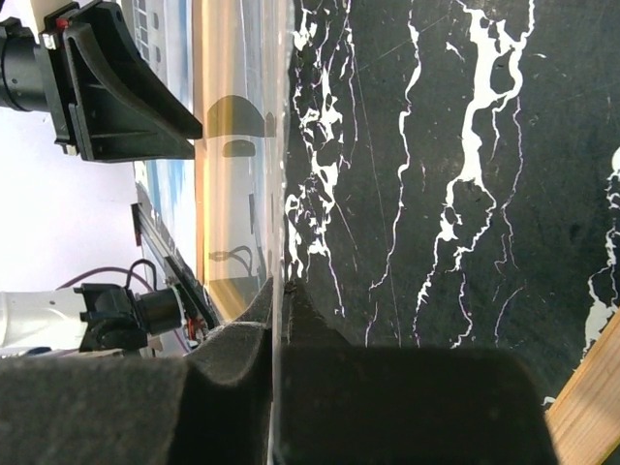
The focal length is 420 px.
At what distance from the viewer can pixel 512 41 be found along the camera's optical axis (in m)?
0.143

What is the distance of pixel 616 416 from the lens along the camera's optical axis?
0.130 metres

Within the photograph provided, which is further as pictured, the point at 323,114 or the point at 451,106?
the point at 323,114

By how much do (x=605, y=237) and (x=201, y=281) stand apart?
17.87 inches

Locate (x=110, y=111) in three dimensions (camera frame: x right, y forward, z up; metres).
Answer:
(-0.151, 0.316, 0.091)

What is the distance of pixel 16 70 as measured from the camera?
0.978 ft

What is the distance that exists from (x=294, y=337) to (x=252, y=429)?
0.033 meters

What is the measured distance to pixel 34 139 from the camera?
687 millimetres

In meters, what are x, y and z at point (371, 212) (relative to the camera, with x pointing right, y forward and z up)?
(0.033, 0.224, 0.010)

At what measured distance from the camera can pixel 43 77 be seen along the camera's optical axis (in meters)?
0.290

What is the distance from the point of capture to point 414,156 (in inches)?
7.51

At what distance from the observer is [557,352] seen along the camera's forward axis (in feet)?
0.495

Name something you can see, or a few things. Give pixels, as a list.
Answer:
- clear pane (248, 194)

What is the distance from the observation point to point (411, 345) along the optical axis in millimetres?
217

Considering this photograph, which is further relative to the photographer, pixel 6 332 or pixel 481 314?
pixel 6 332

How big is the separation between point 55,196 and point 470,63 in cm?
77.7

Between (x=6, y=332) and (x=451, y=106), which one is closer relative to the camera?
(x=451, y=106)

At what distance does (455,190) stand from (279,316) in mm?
106
